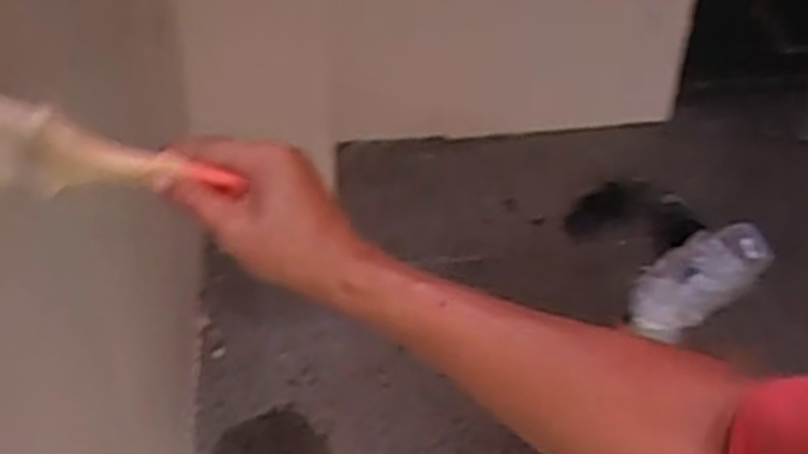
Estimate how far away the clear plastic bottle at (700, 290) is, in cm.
124.3
